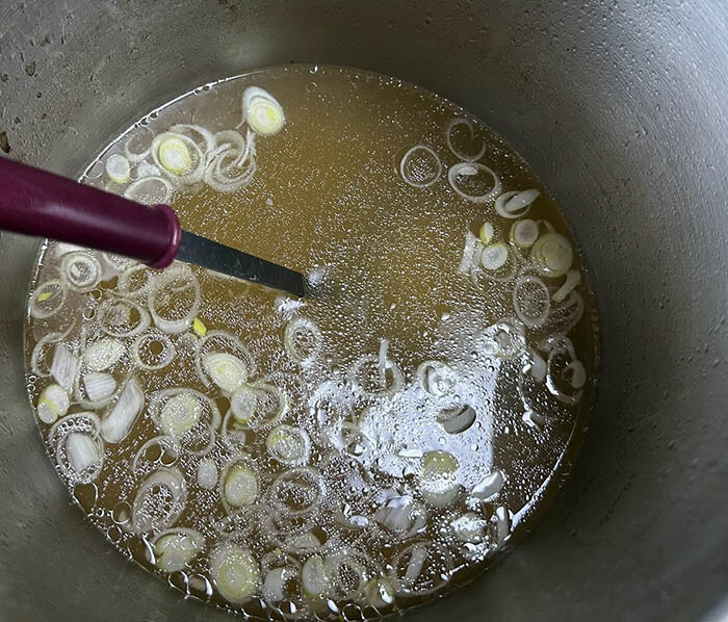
Where along the depth axis is the white leek slice at (123, 413), counting from the camera?
Approximately 378mm.
Estimate the distance from the camera to the sliced green onion at (174, 299).
Depth: 384mm.
How far is pixel (698, 429) from me, looking through this camera?
Estimated at 332mm.
How far would I have to move to get from the white leek slice at (123, 413) to the sliced green onion at (174, 299) in a straight line?
About 46mm.
Let me know the depth of pixel (588, 127).
Approximately 380mm.
So how far away from us is pixel (315, 53) in this picture?
Looks like 406mm.
quick q: pixel (332, 30) under 670mm from the cam? True or false?
true
Pixel (332, 30) is how far from pixel (698, 429)?
Somewhere around 202mm.
